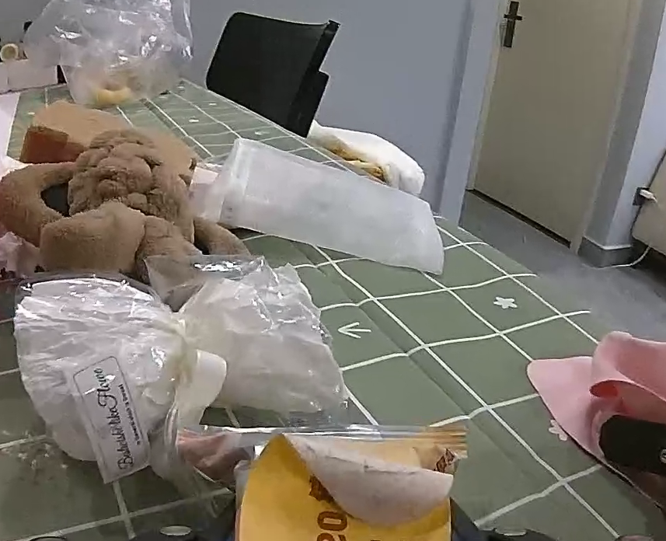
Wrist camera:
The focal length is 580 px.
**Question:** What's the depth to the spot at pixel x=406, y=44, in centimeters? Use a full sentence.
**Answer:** The camera is separated from the spot at pixel x=406, y=44 by 140.8 cm.

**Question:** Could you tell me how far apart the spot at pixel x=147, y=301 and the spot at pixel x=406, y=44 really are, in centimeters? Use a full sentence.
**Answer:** The spot at pixel x=406, y=44 lies at a distance from the spot at pixel x=147, y=301 of about 137.7 cm.

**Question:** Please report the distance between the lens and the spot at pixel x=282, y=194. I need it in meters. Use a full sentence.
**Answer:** The camera sees the spot at pixel x=282, y=194 at a depth of 0.354 m.

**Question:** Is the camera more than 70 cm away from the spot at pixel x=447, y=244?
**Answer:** no

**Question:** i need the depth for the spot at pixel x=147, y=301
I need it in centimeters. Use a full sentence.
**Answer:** From where the picture was taken, the spot at pixel x=147, y=301 is about 18.9 cm away.

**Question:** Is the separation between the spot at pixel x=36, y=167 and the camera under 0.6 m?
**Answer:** yes

